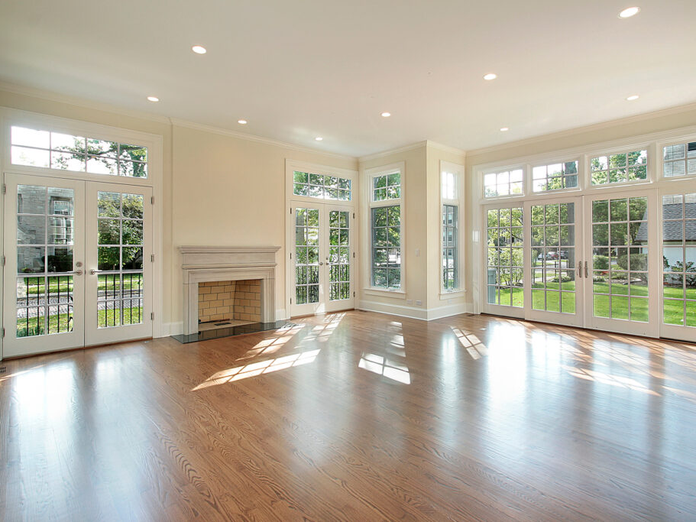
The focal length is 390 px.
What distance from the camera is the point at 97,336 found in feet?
16.2

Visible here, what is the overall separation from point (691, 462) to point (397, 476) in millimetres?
1664

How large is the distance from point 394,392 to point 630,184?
4.68 m

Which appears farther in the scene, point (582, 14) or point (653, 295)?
point (653, 295)

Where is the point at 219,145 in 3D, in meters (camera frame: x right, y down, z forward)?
(-1.93, -1.74, 5.92)

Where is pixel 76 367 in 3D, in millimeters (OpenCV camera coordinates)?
(-2747, 1086, 4032)

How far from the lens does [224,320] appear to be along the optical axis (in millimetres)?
6659

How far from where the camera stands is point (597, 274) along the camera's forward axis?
5663 mm

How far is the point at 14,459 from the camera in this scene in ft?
7.53

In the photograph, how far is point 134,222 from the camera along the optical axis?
521cm

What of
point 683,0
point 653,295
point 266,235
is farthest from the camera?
point 266,235

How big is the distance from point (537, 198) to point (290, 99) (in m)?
4.21

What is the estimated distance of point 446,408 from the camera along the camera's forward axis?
2900 millimetres

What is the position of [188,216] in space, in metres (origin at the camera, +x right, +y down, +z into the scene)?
(-2.27, -0.63, 5.61)

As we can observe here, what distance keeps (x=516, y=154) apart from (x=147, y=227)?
586cm

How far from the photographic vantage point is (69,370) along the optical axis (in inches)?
156

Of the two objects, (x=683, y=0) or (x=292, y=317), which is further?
(x=292, y=317)

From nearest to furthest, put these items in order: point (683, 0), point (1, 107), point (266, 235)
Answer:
point (683, 0) → point (1, 107) → point (266, 235)

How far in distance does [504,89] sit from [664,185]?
2.67 m

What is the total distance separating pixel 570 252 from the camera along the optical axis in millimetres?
5941

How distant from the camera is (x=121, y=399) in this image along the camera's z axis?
3174mm

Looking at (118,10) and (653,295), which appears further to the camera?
(653,295)

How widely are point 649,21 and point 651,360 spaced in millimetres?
3270
